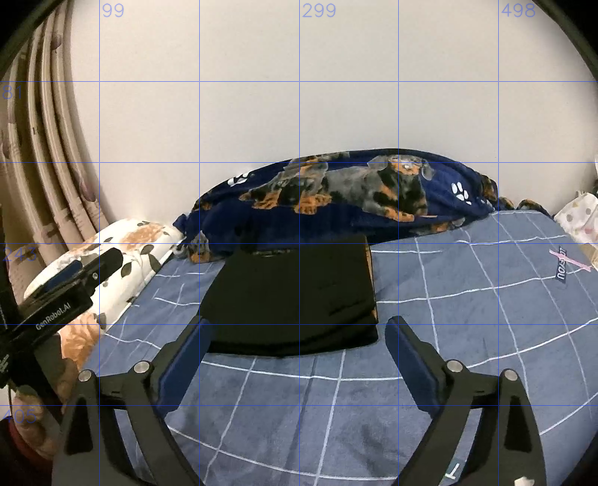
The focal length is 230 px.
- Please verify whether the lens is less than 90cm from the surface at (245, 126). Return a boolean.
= True
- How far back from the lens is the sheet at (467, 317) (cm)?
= 24.4
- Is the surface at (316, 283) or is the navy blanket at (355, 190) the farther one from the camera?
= navy blanket at (355, 190)
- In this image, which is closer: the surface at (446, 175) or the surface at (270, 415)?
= surface at (270, 415)
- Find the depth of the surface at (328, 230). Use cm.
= 43.2
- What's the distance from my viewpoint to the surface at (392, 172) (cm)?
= 40.8
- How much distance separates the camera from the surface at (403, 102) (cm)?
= 41.5
